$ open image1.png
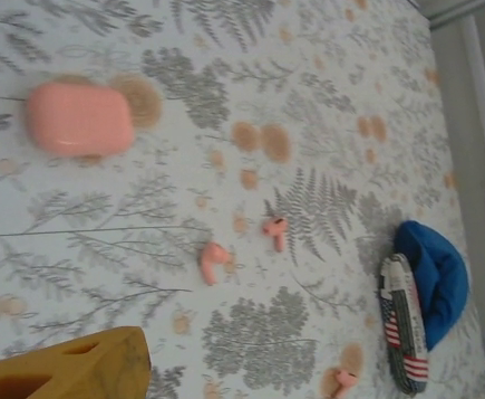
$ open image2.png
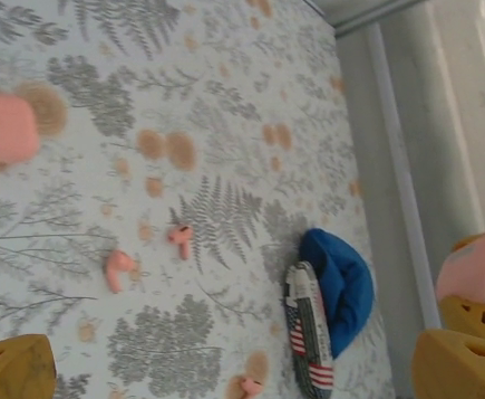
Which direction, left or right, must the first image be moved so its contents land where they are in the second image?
left

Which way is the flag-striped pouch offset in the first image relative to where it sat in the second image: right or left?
right

